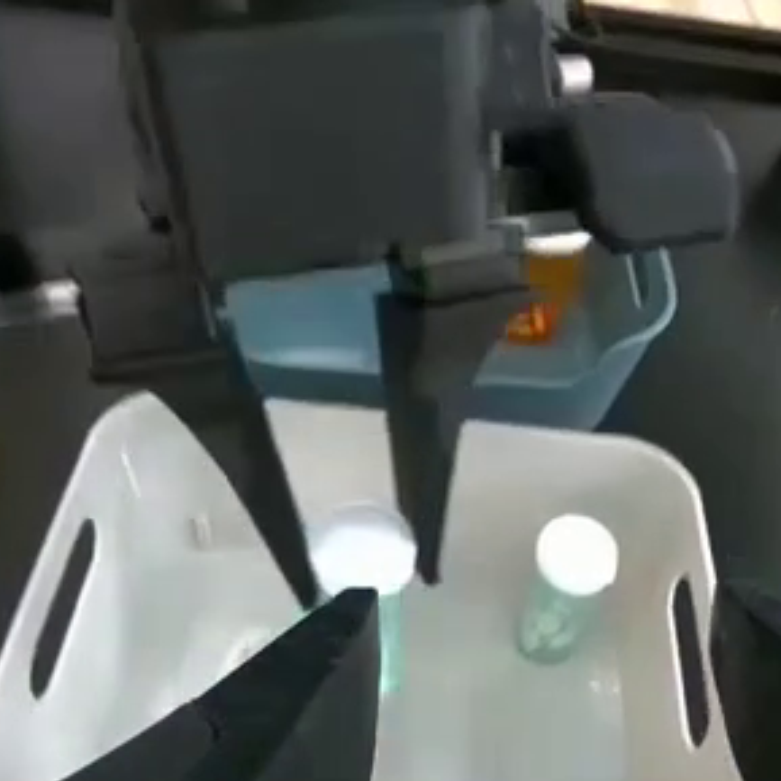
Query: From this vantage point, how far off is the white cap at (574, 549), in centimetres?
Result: 28.1 cm
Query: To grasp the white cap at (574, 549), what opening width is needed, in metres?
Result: 0.026 m
